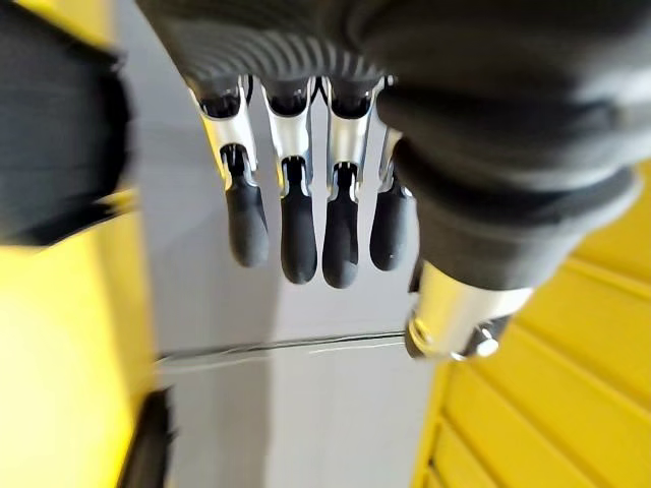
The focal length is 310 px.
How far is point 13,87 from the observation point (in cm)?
20.4

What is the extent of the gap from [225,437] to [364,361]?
51.0 centimetres

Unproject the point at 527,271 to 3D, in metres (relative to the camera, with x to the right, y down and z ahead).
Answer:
(0.045, 0.005, 0.071)

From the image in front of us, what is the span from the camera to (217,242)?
785 mm

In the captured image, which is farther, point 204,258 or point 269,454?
point 269,454

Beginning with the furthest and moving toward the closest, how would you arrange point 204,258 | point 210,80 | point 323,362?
point 323,362 > point 204,258 > point 210,80

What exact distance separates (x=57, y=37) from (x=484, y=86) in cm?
35.5

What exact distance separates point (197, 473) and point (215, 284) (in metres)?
0.636

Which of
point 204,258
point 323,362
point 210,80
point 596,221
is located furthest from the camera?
point 323,362

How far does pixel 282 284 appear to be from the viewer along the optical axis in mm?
893

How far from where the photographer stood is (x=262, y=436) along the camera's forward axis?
101.8cm

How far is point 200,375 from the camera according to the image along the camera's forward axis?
87.1cm

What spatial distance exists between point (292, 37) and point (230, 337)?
0.908m

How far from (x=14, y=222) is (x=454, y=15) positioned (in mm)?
284

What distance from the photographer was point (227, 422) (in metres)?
0.948

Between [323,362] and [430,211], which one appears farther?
[323,362]

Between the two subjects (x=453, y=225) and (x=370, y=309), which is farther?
(x=370, y=309)

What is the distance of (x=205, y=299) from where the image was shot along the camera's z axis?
0.817 m

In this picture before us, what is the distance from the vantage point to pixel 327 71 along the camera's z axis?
0.252 ft

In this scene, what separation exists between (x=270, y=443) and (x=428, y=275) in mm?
1172

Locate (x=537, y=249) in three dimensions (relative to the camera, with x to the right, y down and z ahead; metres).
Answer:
(0.045, 0.000, 0.068)

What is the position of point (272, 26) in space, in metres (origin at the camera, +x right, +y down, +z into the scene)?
(-0.014, -0.049, 0.068)

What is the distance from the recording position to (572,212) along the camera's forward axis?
0.199 feet
